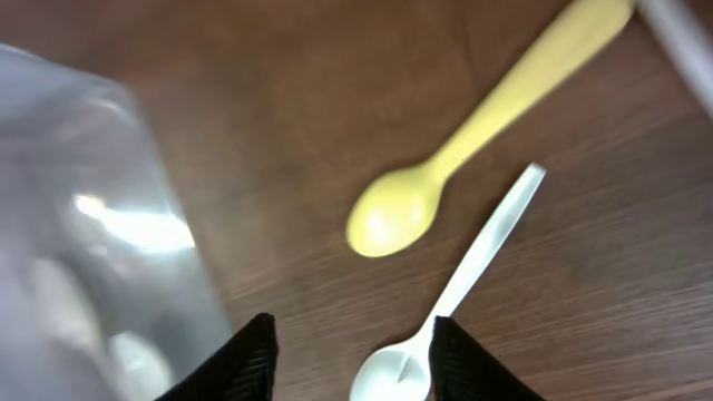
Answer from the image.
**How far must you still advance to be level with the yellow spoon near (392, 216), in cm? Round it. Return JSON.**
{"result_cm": 8}

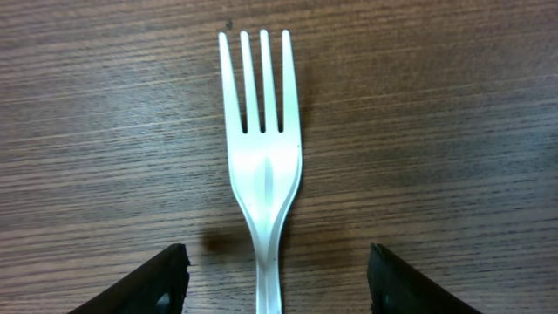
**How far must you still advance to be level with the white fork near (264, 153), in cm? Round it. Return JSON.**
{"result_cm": 2}

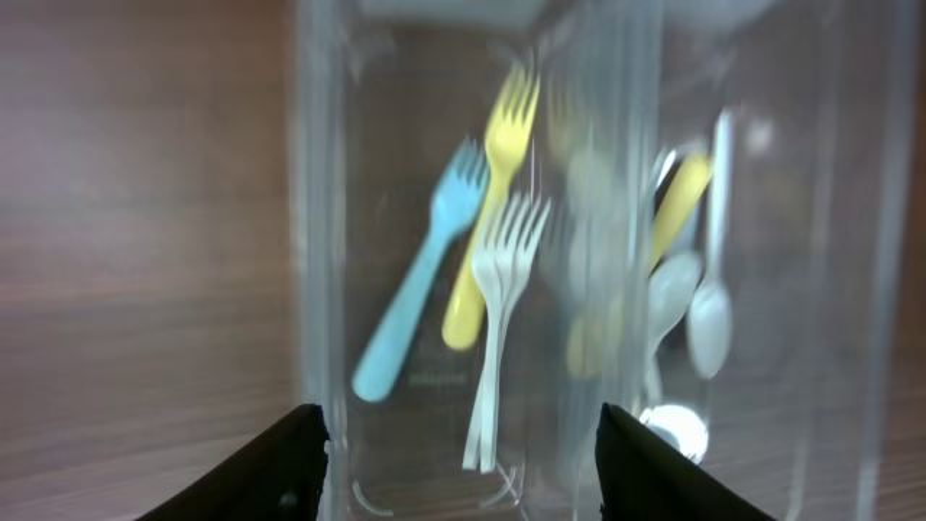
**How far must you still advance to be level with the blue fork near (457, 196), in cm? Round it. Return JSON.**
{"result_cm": 19}

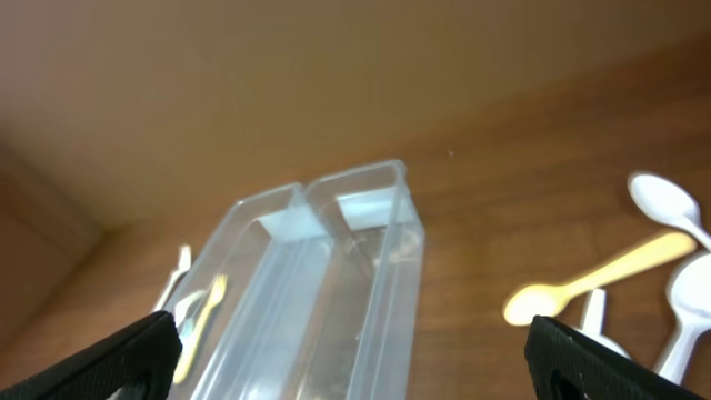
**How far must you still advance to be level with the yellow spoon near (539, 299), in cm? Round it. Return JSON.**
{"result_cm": 17}

